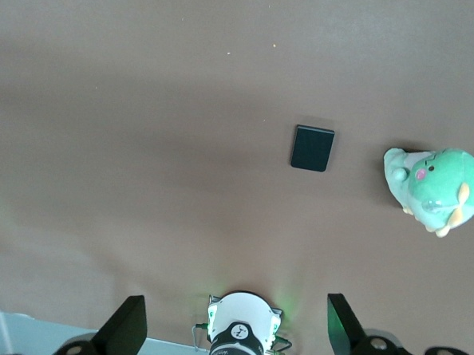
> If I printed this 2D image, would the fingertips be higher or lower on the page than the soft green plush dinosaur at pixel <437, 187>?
Lower.
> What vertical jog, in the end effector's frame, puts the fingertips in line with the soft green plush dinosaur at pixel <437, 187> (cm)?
Up: 2.7 cm.
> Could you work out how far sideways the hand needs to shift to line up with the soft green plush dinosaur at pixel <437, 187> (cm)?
Right: 27.4 cm.
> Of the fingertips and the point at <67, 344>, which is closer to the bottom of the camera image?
The point at <67, 344>.
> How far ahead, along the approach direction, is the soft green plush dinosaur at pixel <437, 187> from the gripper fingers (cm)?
28.2 cm.
